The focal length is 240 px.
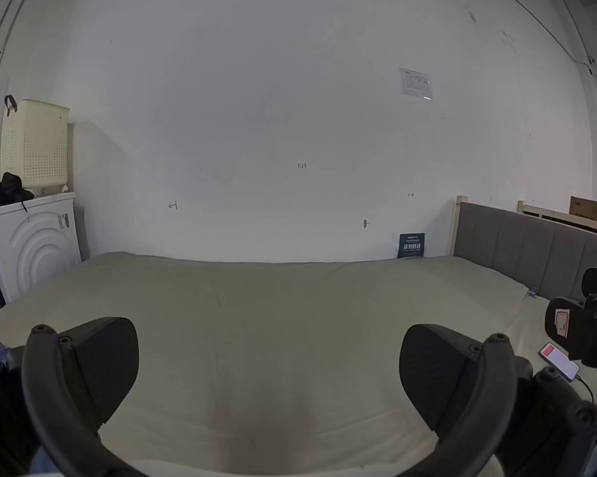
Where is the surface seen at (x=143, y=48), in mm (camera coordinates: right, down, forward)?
(-821, -1026, 788)

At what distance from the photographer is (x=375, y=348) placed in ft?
1.771

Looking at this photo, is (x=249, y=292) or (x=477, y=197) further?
(x=477, y=197)

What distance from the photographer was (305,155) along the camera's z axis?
1066mm

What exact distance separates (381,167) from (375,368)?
0.958m

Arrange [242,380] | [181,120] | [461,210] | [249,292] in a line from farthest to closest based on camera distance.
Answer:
[461,210], [181,120], [249,292], [242,380]

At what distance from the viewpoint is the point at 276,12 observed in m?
0.840

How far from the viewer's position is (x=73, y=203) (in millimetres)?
942

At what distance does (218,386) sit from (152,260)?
0.833 meters

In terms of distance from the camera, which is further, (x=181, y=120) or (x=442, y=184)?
(x=442, y=184)

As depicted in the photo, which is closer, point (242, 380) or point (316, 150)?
point (242, 380)

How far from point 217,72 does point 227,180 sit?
558 millimetres

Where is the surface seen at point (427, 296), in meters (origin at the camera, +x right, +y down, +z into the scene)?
(0.475, 0.221, 0.778)

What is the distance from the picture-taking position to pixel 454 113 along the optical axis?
3.615 ft

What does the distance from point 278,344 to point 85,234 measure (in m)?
1.314

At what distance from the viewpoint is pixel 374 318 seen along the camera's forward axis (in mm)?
667

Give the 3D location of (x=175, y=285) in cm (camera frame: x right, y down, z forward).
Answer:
(-45.4, 18.7, 79.5)

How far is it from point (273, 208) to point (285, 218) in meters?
0.075

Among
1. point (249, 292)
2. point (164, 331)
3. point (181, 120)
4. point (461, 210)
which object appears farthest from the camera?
point (461, 210)

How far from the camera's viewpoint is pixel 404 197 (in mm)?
1183

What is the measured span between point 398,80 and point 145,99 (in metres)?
1.361

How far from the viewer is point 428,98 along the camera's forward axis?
3.487ft

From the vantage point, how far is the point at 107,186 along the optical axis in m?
0.963
